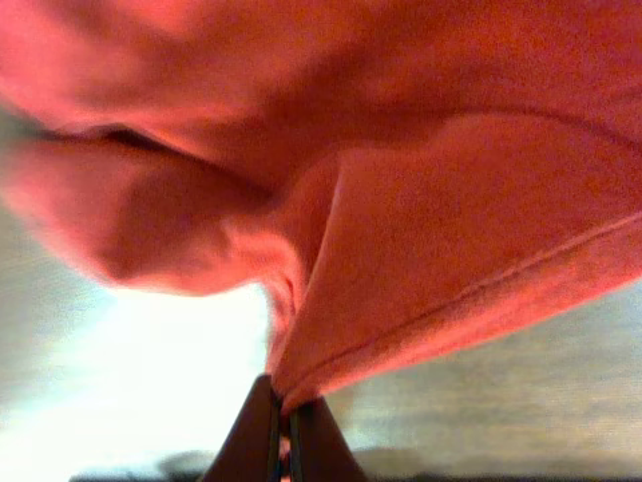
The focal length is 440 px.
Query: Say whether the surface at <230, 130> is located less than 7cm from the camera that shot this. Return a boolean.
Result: false
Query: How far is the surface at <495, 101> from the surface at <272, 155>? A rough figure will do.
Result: 7cm
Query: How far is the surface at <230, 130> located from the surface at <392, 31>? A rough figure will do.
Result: 6cm
